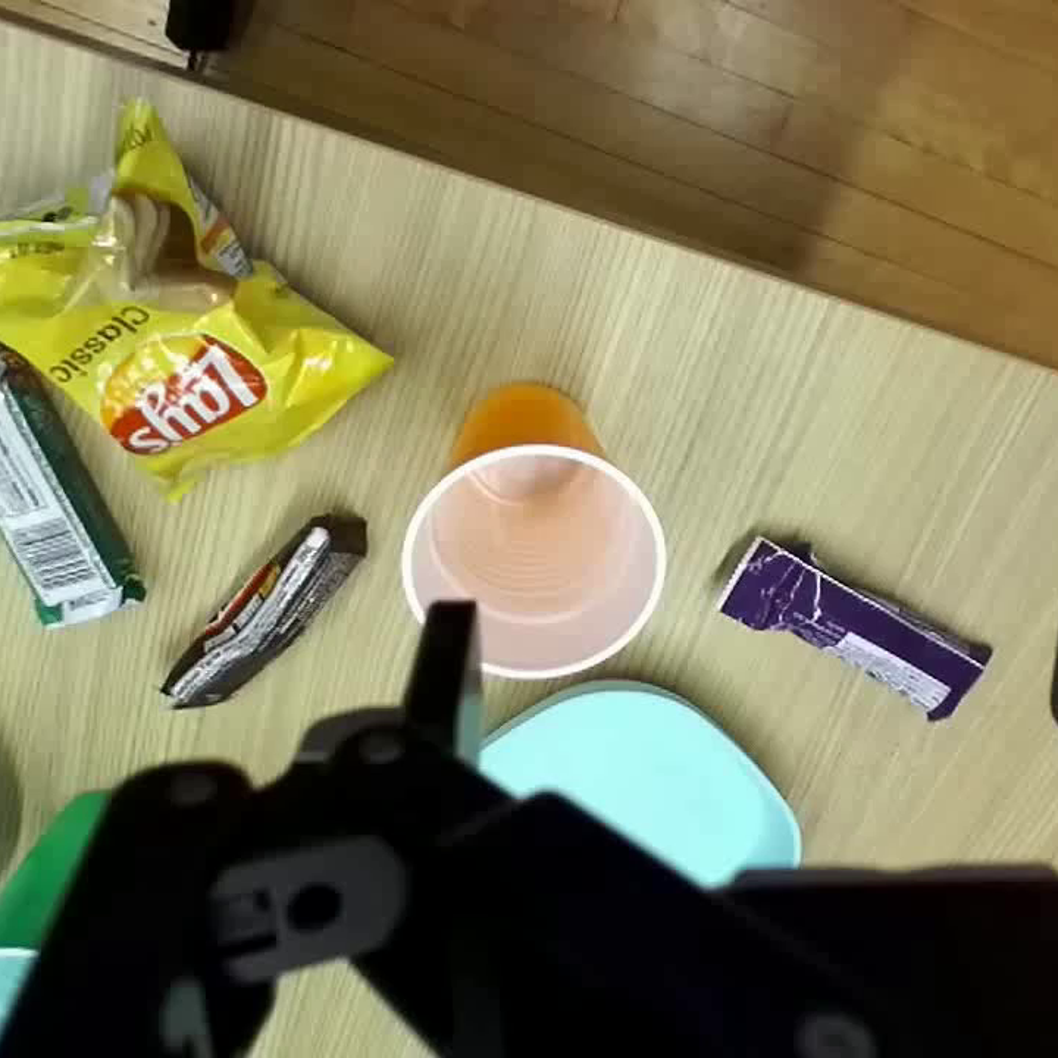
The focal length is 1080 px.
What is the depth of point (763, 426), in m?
0.48
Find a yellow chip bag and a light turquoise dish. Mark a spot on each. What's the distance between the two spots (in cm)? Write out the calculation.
Yellow chip bag: pixel (110, 281), depth ≈ 36.1 cm
Light turquoise dish: pixel (613, 744), depth ≈ 55.2 cm
Difference in the image plane ≈ 26.2 cm
Depth difference = 55.2 − 36.1 = 19.1 cm
Straight-line distance = √(difference in the image plane² + depth difference²) = √(26.2² + 19.1²) = 32.4 cm
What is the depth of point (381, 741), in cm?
11.7
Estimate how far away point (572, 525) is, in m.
0.46
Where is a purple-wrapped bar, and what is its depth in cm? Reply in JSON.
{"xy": [783, 597], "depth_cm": 50.0}
